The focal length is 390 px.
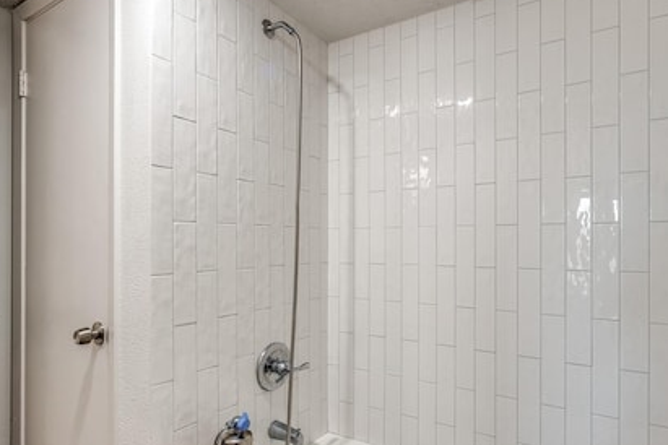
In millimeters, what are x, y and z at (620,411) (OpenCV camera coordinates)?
(887, 586, 1064)

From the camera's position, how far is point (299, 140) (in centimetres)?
155

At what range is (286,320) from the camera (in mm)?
1516

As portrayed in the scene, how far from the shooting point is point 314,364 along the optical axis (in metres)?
1.66

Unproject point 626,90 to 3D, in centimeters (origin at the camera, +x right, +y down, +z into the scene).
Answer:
(91, -41, 112)

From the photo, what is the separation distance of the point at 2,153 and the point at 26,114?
0.62 ft

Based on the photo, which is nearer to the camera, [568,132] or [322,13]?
[568,132]

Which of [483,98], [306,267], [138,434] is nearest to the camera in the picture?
[138,434]

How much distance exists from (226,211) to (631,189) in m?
1.27

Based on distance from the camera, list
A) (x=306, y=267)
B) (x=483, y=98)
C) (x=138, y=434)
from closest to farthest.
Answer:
(x=138, y=434), (x=483, y=98), (x=306, y=267)

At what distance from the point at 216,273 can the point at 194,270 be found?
80 mm

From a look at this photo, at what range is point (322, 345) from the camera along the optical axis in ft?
5.61

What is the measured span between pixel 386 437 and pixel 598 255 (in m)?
1.09

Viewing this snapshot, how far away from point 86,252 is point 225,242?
0.42m

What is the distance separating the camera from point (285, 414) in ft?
4.86

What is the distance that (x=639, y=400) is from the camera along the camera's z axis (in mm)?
1040

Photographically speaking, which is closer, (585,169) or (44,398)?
(585,169)

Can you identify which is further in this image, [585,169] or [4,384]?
[4,384]

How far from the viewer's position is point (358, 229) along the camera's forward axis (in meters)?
1.68

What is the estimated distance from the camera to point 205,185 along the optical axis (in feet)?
4.11

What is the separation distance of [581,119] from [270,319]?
127 cm

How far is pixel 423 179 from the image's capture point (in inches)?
59.7

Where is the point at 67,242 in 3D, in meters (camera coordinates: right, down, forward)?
(-0.85, 0.07, 1.38)
